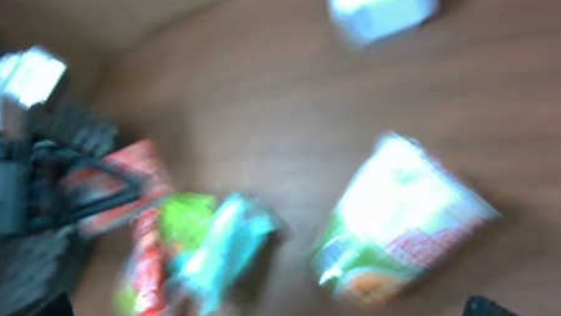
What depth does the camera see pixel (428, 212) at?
Its depth is about 261 millimetres.
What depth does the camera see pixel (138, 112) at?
Its depth is about 774 millimetres.
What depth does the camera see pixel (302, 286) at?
Its depth is about 377 millimetres.
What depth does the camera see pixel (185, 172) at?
Its depth is about 581 millimetres.
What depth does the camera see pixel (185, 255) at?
Its depth is about 447 millimetres.
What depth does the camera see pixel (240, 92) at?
Its depth is about 591 millimetres.
